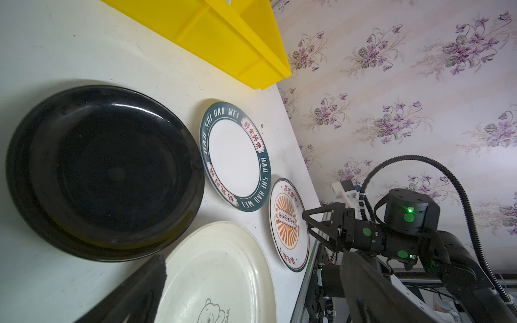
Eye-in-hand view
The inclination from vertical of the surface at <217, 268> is 87 degrees.
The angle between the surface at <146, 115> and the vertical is 65 degrees.
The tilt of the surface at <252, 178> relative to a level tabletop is 5 degrees.
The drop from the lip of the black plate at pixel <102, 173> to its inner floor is 1.2 cm.
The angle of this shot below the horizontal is 30 degrees.
